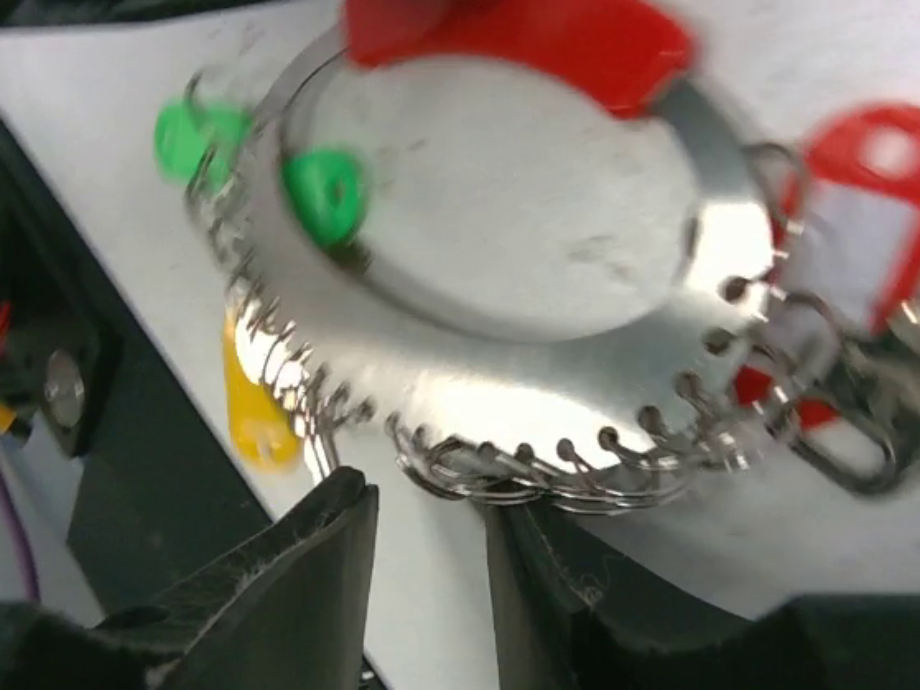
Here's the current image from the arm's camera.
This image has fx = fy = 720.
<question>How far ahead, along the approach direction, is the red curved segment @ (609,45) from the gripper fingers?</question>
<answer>Around 4.0 centimeters to go.</answer>
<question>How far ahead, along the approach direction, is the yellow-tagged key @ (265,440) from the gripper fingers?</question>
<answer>Roughly 3.9 centimeters.</answer>
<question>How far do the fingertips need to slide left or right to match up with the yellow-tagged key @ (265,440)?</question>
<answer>About 4.7 centimeters to the left, I think.</answer>
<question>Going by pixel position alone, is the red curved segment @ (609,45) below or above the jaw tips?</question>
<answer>In the picture, the red curved segment @ (609,45) is above the jaw tips.</answer>
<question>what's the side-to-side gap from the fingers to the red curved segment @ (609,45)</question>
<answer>About 3.1 centimeters to the right, I think.</answer>
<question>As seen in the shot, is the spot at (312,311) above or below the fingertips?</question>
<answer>The spot at (312,311) appears above the fingertips in the shot.</answer>
